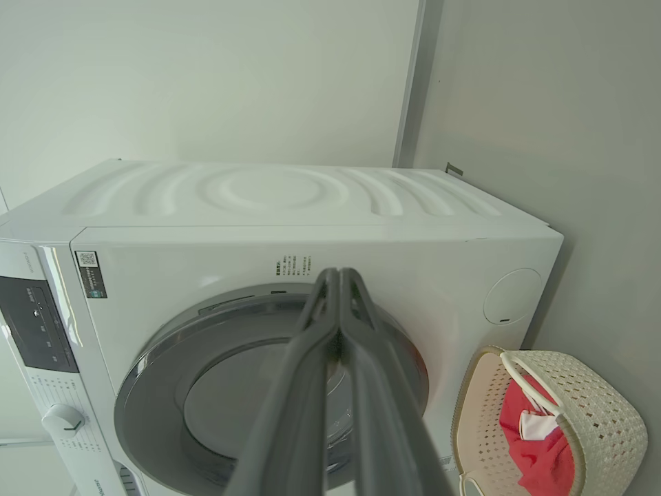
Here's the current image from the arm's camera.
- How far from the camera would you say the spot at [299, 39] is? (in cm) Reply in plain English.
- The distance between the lens and the spot at [299, 39] is 76.2 cm.
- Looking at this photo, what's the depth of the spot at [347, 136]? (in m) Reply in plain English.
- From the viewpoint of this photo, the spot at [347, 136] is 0.857 m away.
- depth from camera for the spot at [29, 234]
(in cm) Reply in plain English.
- Along the camera's viewing axis, the spot at [29, 234] is 29.3 cm out.
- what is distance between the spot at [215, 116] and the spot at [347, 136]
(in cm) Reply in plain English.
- Measured in 3D, the distance from the spot at [215, 116] to the spot at [347, 136] is 31.9 cm.
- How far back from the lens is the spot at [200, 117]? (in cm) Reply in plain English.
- The distance between the lens and the spot at [200, 117] is 75.8 cm.
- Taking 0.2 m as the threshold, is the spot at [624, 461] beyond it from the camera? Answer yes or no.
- Yes.
